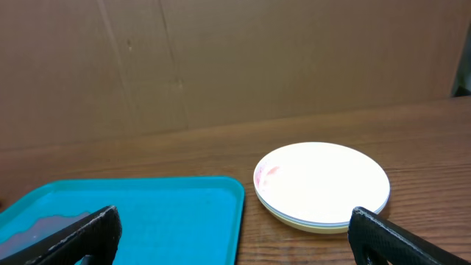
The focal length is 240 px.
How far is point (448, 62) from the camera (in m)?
0.538
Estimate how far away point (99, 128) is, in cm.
66.5
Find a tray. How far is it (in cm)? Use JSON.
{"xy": [180, 212], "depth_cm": 36.0}
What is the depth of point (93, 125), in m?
0.662
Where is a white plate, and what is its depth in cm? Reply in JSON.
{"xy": [318, 179], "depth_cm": 37.9}
